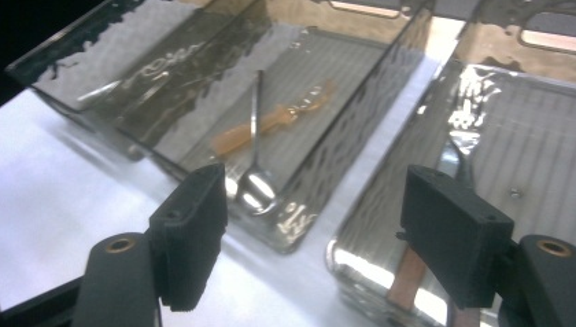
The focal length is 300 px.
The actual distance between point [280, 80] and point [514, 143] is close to 22.5 cm.
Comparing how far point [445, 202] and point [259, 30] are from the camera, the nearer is point [445, 202].
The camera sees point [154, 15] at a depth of 41.5 cm.
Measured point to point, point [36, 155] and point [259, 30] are 29.3 cm apart.
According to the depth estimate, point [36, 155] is 34.0 cm from the camera.
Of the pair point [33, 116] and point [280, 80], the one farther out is point [33, 116].
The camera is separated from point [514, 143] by 23.6 cm.
